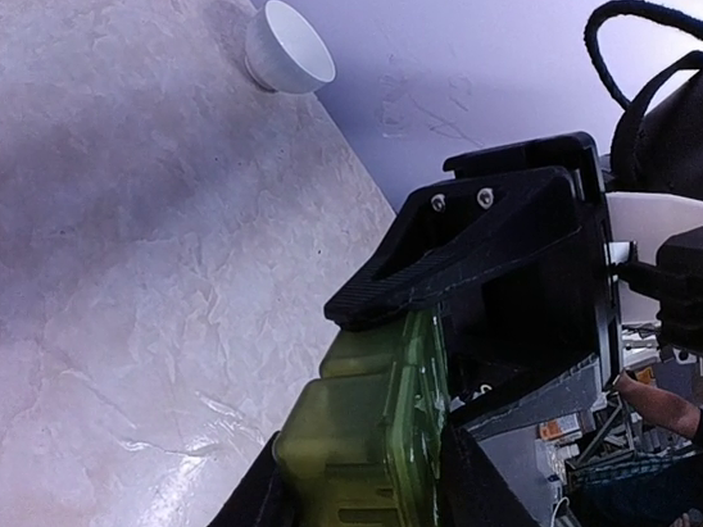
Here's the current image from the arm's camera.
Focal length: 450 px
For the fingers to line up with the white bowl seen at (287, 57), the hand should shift 3.0 inches left.
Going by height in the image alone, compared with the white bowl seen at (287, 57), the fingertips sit lower.
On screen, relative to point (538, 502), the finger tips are higher.
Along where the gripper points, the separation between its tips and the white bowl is 15.7 inches.
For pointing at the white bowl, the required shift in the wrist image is up.
